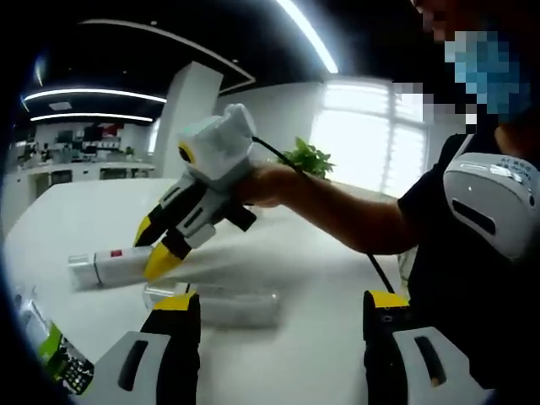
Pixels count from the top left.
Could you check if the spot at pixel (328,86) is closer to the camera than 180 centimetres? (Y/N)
N
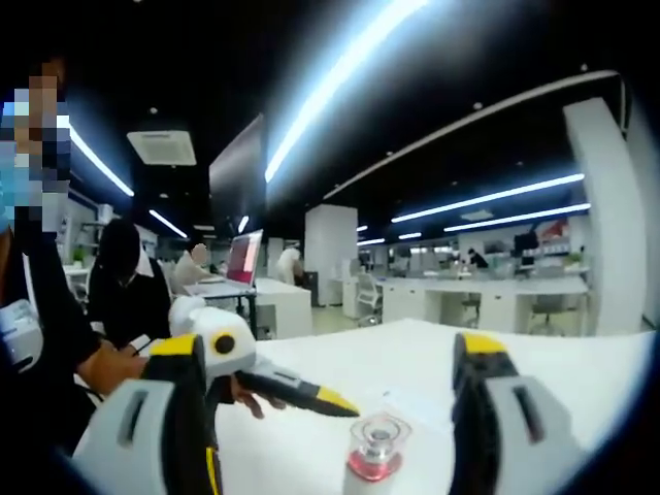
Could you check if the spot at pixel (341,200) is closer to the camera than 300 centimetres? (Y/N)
N
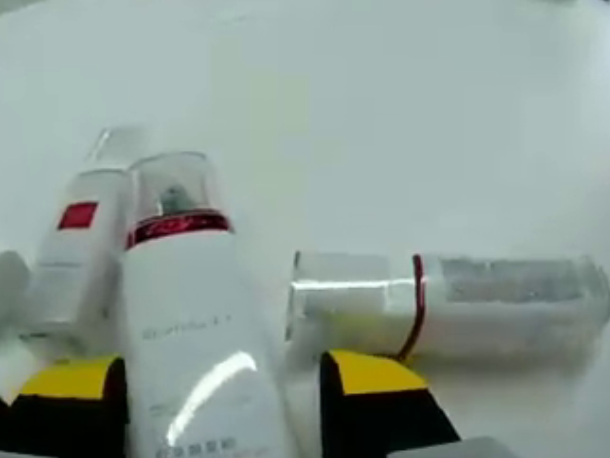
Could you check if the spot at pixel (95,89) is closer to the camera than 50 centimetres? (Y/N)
Y
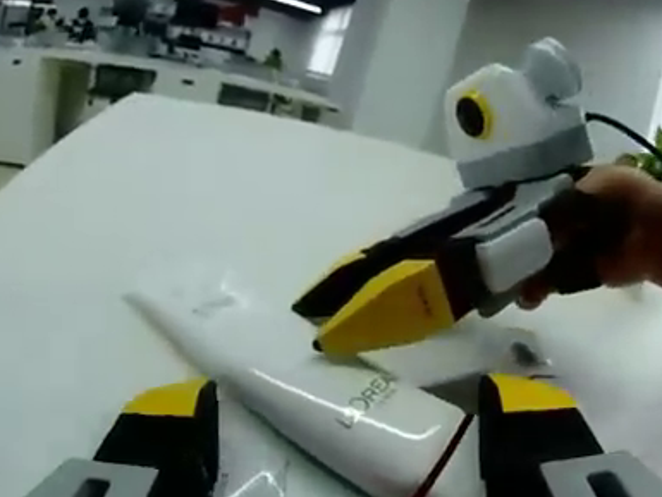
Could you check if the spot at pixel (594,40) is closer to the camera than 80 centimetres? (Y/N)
N
